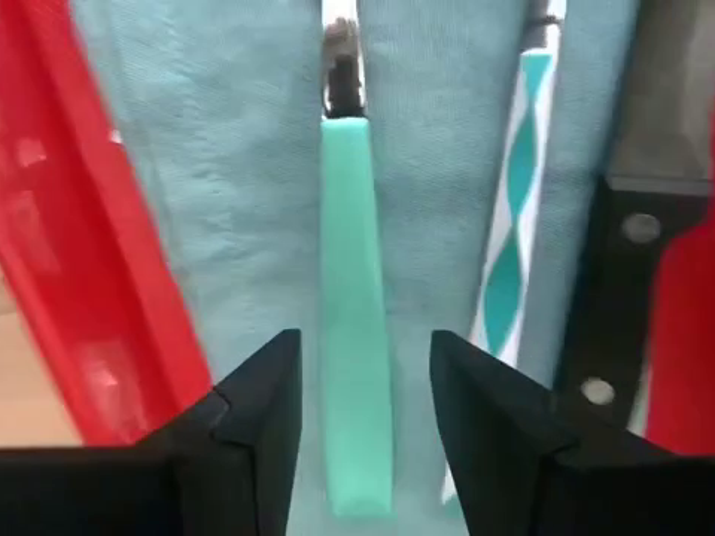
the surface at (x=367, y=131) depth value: 11.1 centimeters
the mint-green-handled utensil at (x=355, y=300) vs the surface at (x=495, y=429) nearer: The surface at (x=495, y=429)
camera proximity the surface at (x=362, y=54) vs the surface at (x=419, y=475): The surface at (x=362, y=54)
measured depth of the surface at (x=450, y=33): 10.5 centimeters
